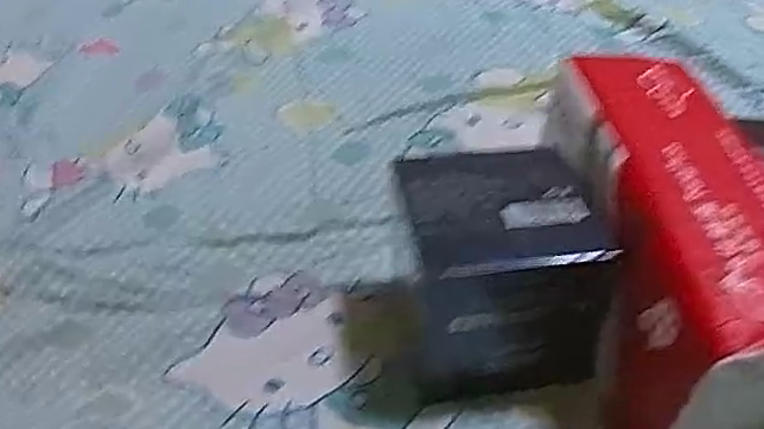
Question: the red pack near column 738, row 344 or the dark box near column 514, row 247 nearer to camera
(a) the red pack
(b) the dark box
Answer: (a) the red pack

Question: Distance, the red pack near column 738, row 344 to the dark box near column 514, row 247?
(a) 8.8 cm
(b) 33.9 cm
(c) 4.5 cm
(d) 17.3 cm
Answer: (a) 8.8 cm

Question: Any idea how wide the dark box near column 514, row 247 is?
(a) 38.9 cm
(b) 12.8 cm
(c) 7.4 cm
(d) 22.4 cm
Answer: (c) 7.4 cm

